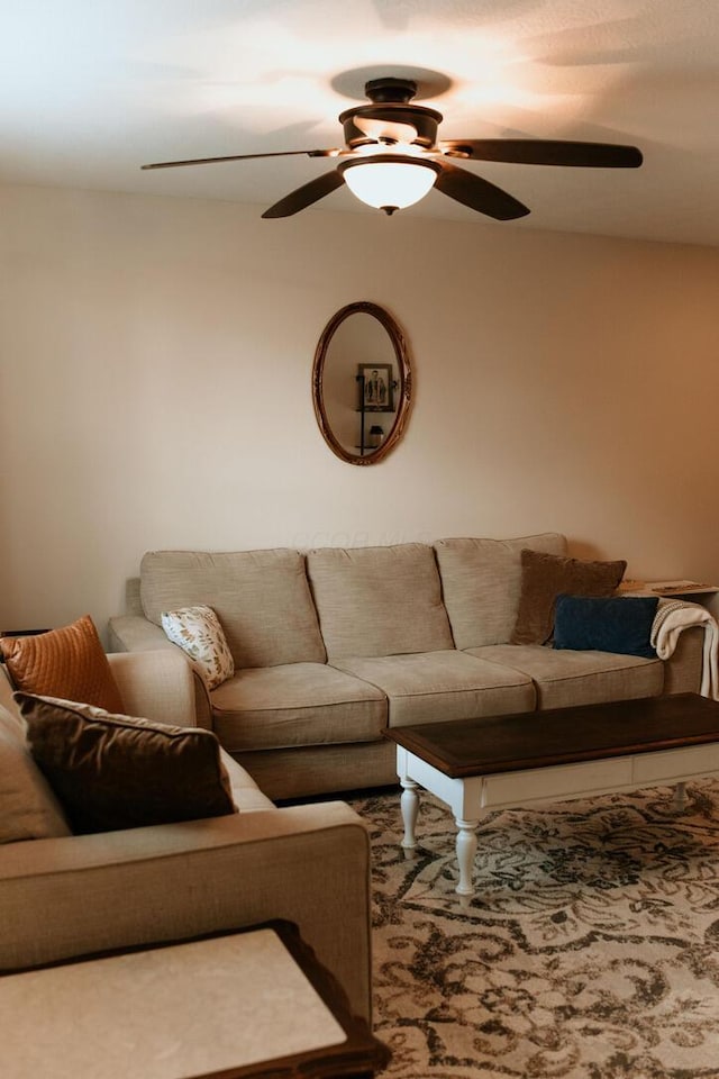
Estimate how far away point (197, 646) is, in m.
3.963
